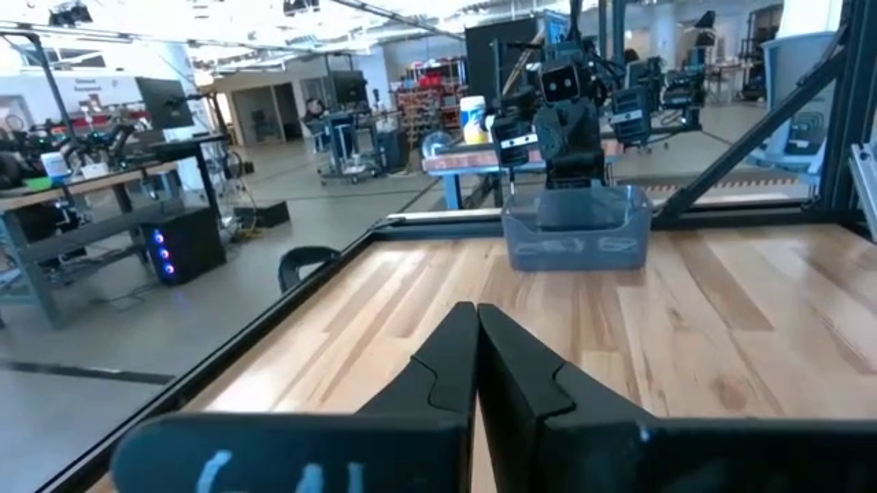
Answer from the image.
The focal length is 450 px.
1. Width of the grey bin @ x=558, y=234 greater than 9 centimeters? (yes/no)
Yes
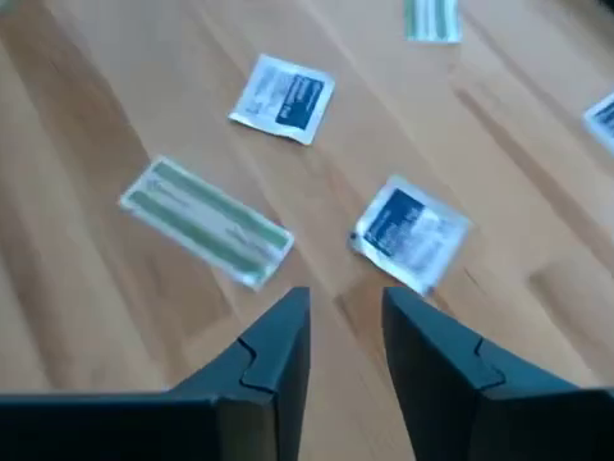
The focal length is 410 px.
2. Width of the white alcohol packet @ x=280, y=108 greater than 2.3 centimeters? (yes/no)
Yes
